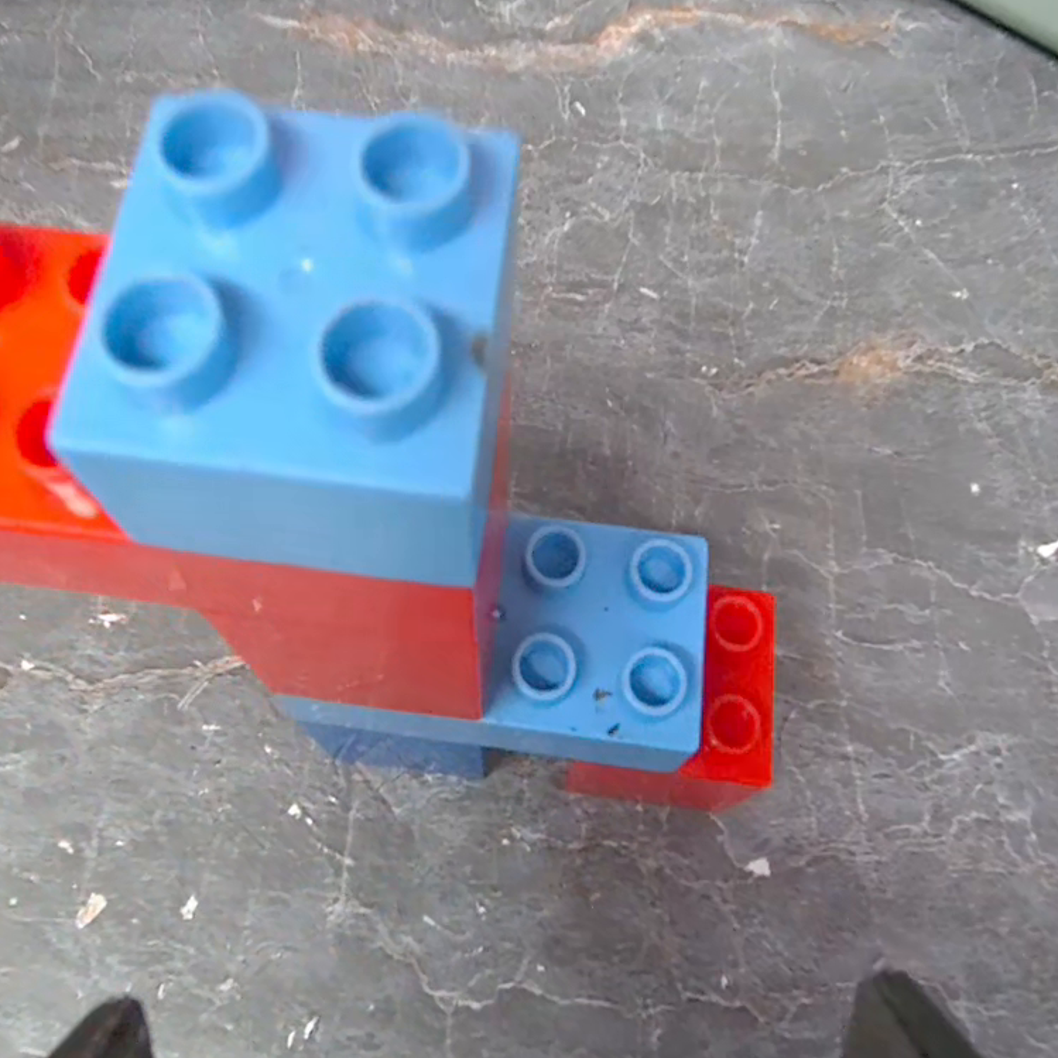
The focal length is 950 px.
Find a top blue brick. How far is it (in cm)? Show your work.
Location: (280, 400)
Edge pixels: (89, 304), (503, 360)
Size in the image = √((503 − 89)² + (360 − 304)²) = 418 px
Actual size ≈ 3.1 cm
Depth = focal length × actual size / size in the image = 950 × 3.1 / 418 = 7.0 cm
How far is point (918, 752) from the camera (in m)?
0.20
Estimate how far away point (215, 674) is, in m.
0.20
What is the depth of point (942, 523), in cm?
21.4
